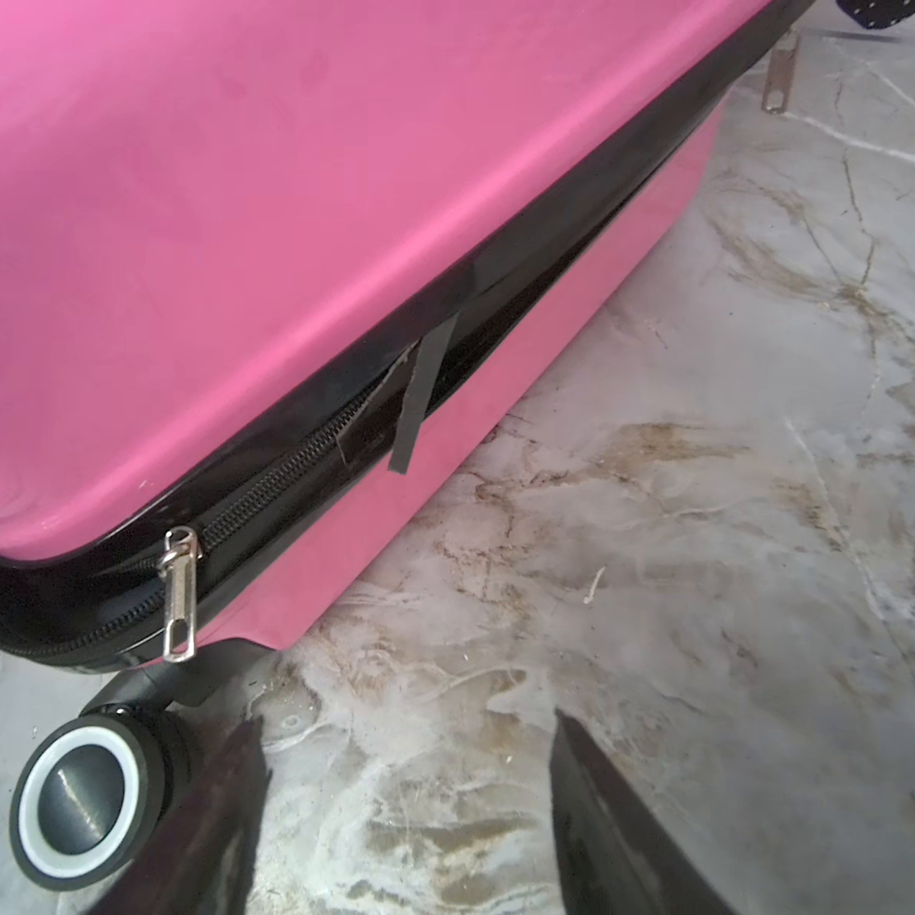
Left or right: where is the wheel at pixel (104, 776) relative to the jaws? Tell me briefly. Left for the wheel at pixel (104, 776).
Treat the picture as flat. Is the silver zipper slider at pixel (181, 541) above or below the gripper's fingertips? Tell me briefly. The silver zipper slider at pixel (181, 541) appears above the gripper's fingertips in the picture.
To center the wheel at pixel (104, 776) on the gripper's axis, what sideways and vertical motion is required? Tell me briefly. You'd move 118 millimetres left and 106 millimetres down.
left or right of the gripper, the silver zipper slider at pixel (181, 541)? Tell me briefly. Confirmed: left.
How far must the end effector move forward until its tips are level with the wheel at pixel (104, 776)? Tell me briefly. Roughly 63 millimetres.
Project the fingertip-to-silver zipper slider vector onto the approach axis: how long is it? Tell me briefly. 54 millimetres or so.
